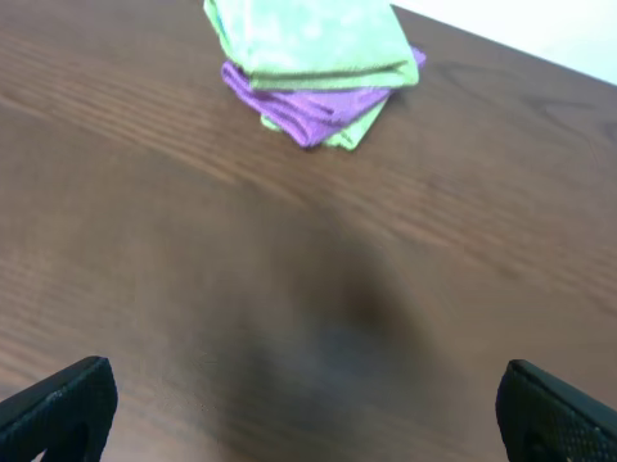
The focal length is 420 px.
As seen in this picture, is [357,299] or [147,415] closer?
[147,415]

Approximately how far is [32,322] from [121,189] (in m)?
0.11

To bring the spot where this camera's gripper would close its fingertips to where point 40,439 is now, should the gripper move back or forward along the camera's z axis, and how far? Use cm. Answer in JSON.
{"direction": "back", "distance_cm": 2.5}

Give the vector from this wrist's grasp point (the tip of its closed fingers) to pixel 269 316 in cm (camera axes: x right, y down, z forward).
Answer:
(-2.4, 2.3, 18.3)

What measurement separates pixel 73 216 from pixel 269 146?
6.27 inches

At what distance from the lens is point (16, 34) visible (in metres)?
0.36

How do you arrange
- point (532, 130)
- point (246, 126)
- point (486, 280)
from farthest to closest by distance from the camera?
point (532, 130)
point (246, 126)
point (486, 280)

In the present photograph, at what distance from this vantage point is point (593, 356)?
1.034 feet

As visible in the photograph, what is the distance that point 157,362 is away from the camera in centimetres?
24.8

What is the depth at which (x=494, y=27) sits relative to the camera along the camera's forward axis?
0.54m

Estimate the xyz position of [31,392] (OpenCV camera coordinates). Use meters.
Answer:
(-0.049, 0.029, 0.073)

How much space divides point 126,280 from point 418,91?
1.116 ft

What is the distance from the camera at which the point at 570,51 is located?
548mm

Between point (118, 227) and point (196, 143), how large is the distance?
0.316ft

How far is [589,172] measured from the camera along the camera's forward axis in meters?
0.43

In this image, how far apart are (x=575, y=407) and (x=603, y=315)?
1.089 ft

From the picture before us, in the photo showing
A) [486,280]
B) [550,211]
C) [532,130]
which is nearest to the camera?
[486,280]

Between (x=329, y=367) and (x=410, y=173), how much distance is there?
19.1 cm

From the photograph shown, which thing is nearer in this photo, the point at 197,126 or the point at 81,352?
the point at 81,352

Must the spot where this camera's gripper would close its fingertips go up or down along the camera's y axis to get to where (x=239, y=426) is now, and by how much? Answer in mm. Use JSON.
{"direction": "down", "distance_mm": 79}

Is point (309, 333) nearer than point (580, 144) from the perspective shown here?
Yes

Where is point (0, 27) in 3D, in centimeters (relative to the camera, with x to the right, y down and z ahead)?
(-27.3, -18.1, 36.3)

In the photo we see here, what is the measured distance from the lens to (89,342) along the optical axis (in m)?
0.24

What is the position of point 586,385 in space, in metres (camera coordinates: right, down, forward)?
(0.201, 0.112, 0.301)

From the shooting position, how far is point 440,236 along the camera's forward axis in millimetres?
344

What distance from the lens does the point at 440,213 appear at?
0.36 meters

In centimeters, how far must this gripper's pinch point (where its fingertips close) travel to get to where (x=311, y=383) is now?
17.7
